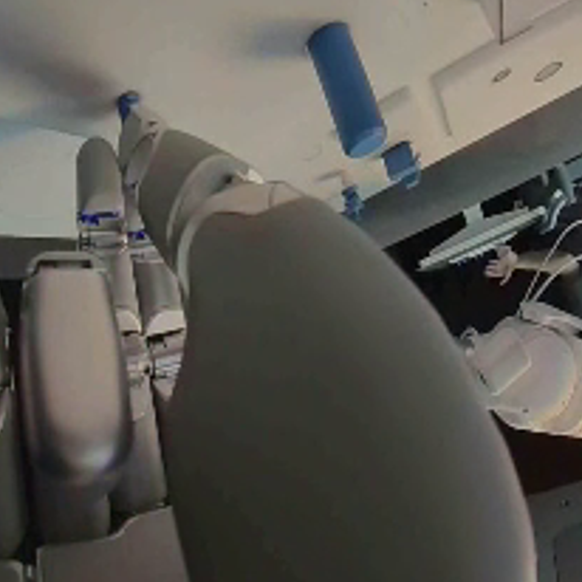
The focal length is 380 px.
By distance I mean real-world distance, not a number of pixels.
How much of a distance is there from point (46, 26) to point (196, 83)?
0.066 meters

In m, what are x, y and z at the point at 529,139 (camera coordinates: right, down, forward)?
(0.300, -0.144, 0.414)

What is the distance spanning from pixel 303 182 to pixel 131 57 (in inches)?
7.33

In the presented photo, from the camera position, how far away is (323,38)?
0.126 meters

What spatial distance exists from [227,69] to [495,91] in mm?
192

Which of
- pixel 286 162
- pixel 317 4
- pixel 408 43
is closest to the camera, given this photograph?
pixel 317 4

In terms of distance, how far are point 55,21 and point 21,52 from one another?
0.015m

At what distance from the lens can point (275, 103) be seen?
0.180 m

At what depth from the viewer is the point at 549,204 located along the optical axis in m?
1.330

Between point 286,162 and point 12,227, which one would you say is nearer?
point 12,227

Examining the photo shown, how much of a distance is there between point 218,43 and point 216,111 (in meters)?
0.040

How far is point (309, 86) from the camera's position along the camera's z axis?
6.91 inches

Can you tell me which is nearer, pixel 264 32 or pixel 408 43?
pixel 264 32

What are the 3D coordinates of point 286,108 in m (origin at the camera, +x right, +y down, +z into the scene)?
(-0.001, -0.075, 0.188)

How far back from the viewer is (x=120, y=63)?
4.61 inches

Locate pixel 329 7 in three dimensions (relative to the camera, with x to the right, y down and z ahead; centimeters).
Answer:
(1.7, -8.6, 13.0)

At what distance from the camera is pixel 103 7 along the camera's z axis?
0.304 ft

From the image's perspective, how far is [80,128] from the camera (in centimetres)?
13.7

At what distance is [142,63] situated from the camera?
122mm

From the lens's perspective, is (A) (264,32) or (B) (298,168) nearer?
(A) (264,32)

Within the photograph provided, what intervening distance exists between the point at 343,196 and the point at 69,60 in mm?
272

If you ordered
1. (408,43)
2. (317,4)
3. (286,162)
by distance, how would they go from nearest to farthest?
(317,4), (408,43), (286,162)

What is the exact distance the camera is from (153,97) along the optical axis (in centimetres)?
14.1
